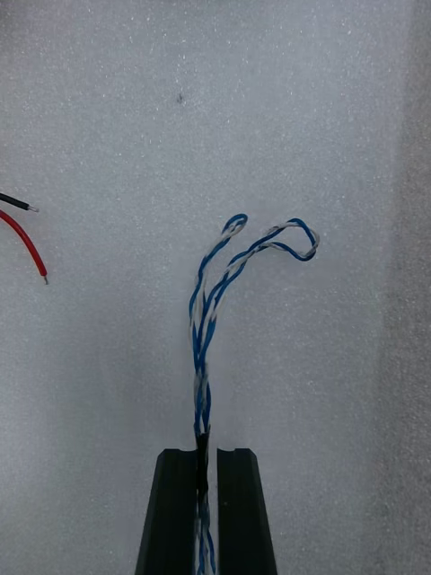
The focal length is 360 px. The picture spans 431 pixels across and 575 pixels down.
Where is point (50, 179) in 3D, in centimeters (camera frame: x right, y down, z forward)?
(-4.8, -3.3, 10.8)

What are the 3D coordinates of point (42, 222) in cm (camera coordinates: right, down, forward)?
(-5.1, -2.0, 10.9)

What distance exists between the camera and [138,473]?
0.12m

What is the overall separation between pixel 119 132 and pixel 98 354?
6.9cm

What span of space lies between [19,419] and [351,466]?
11.0 centimetres

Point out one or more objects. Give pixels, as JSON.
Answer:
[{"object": "blue-white cable", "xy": [211, 297]}]

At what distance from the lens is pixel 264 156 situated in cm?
10.7

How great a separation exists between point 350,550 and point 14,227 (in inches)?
5.98

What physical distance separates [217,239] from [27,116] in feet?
0.22

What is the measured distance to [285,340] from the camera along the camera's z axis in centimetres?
11.2

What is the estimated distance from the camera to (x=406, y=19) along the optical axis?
103 millimetres

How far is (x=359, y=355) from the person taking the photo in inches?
4.44

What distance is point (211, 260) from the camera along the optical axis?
0.11m

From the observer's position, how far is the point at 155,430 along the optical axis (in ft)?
0.38

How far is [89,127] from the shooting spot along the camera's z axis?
0.11m
